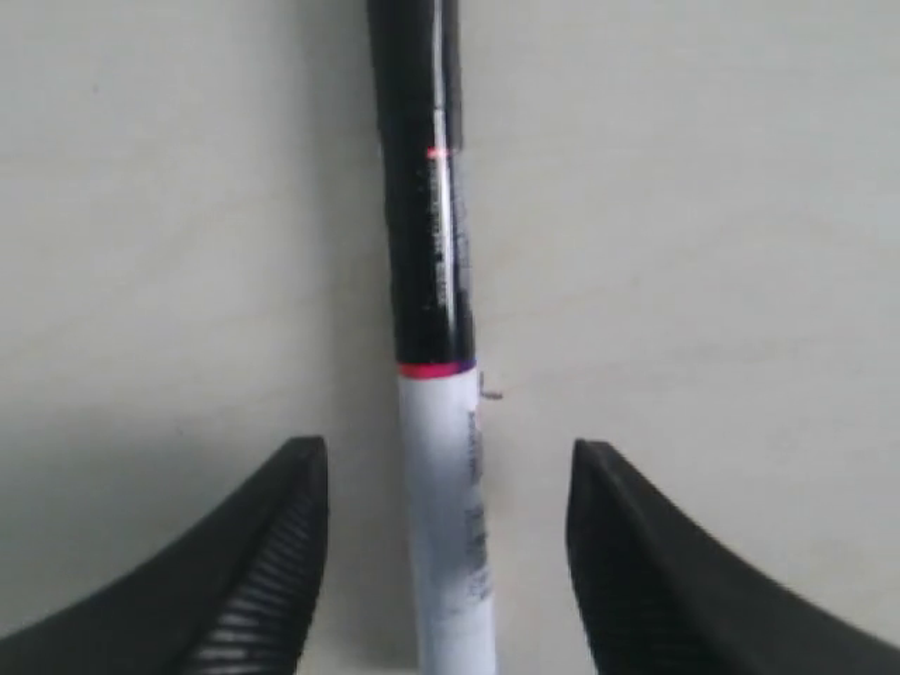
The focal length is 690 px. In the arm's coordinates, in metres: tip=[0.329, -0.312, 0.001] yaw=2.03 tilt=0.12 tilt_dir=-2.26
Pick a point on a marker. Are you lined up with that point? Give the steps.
Marker: pixel (436, 422)
Going straight down, the gripper lands at: (457, 490)
Error right in the picture ≈ -0.004 m
Error up in the picture ≈ 0.013 m
Picture right, in the arm's axes = (cos(yaw), sin(yaw)) = (cos(2.03), sin(2.03)) = (-0.443, 0.896)
Picture up, in the arm's axes = (-sin(yaw), cos(yaw)) = (-0.896, -0.443)
Move = error right · picture right + error up · picture up = -0.004 · (-0.443, 0.896) + 0.013 · (-0.896, -0.443) = (-0.010, -0.009) m
New position = tip + move = (0.329, -0.312) + (-0.010, -0.009) = (0.319, -0.321) m
Length of the move = √((-0.010)² + (-0.009)²) = 0.013 m
Lined up (within 0.02 m)? 0.013 < 0.02, so yes
